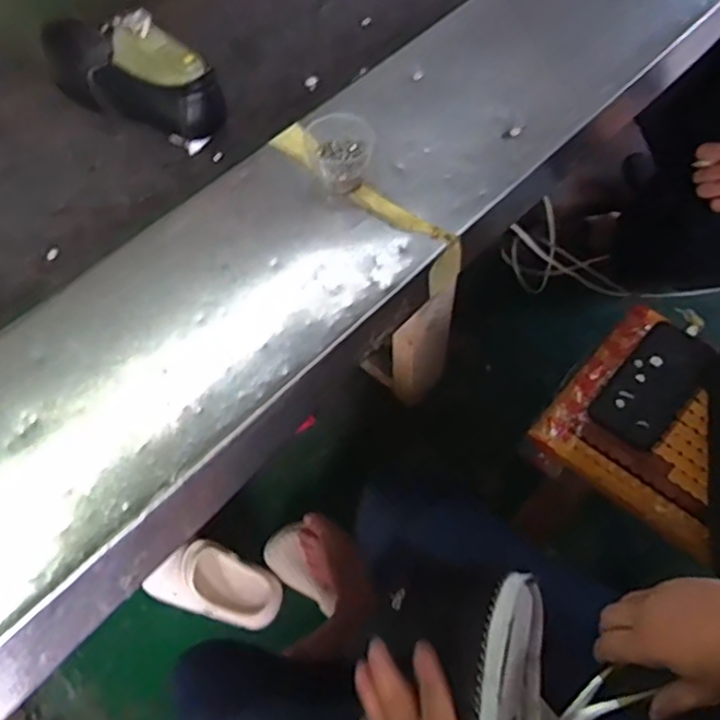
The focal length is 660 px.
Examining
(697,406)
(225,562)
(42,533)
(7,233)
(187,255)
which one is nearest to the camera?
(42,533)

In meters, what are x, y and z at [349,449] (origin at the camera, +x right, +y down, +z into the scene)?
(-0.022, 0.179, 1.331)

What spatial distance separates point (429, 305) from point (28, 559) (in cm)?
67.9

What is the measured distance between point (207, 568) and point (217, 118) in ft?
2.361

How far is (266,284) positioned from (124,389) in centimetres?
15.0

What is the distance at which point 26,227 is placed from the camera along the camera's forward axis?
697 millimetres

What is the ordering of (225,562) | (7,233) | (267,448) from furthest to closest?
(267,448) → (225,562) → (7,233)

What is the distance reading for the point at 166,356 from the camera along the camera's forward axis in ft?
1.828

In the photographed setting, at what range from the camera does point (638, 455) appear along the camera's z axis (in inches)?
29.21

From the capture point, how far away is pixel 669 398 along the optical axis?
0.775 metres

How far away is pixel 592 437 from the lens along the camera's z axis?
2.483 feet

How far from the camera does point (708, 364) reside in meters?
0.784

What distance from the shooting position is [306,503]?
4.172ft

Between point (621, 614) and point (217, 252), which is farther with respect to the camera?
point (217, 252)

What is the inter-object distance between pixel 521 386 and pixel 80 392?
3.076 ft

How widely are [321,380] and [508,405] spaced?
0.376 m

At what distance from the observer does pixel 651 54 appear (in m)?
0.731

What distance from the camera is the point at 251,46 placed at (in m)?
0.794

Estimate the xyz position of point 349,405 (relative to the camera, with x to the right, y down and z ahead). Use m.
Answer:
(-0.022, 0.093, 1.345)

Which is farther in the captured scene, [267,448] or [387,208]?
[267,448]

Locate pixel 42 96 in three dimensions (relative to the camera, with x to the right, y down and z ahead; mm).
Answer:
(-377, -312, 783)

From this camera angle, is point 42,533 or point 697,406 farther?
point 697,406

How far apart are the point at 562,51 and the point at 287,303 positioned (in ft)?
1.454
